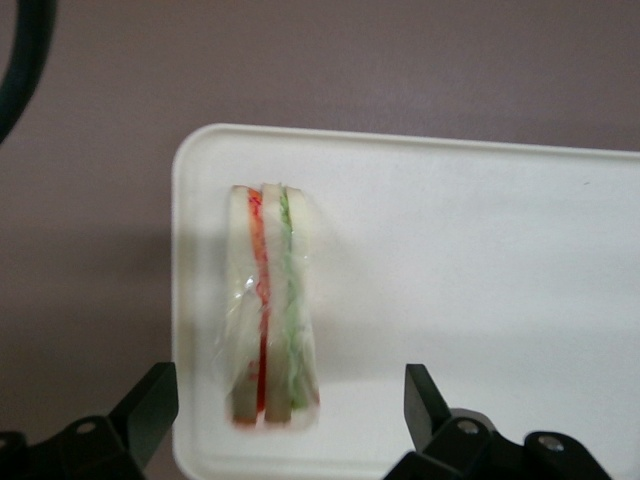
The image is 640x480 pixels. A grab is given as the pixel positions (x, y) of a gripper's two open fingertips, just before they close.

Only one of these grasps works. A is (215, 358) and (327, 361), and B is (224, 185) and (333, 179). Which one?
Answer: A

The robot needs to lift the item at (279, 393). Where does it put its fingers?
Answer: [[207, 336], [333, 337]]

